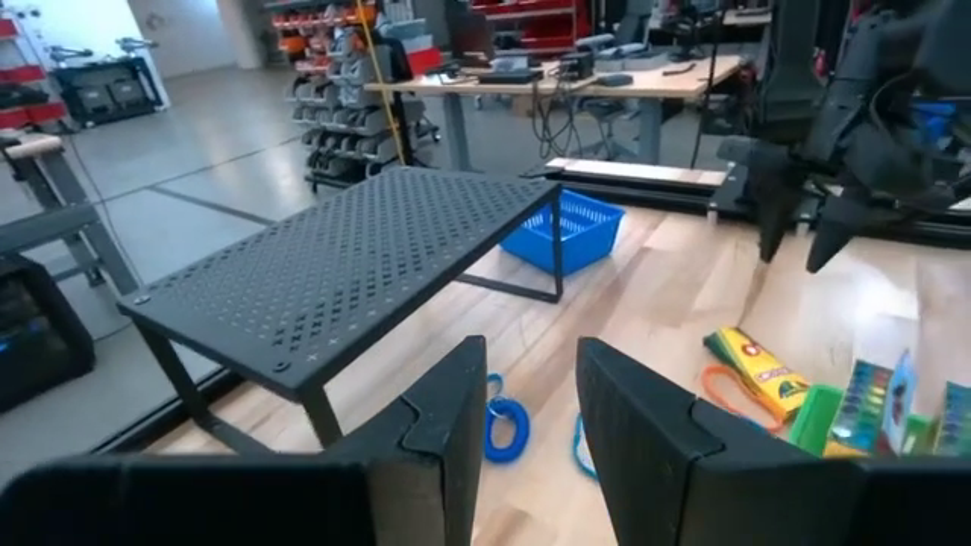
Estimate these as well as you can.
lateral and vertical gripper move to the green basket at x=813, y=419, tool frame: 18.5 cm to the right, 12.5 cm down.
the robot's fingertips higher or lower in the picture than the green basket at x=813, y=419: Higher.
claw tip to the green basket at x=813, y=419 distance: 26.9 cm.
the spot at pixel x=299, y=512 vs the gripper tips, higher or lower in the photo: Lower.
